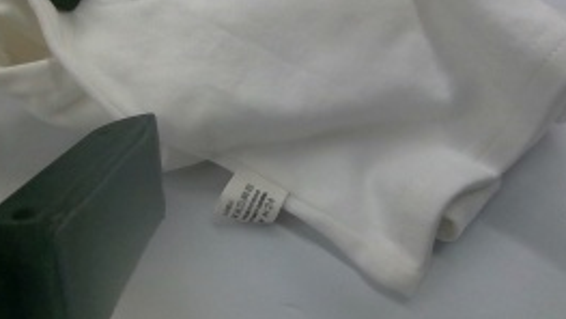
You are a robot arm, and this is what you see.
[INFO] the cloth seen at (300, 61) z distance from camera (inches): 7.2
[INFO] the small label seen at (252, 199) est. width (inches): 0.9
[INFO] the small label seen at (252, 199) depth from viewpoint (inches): 7.1
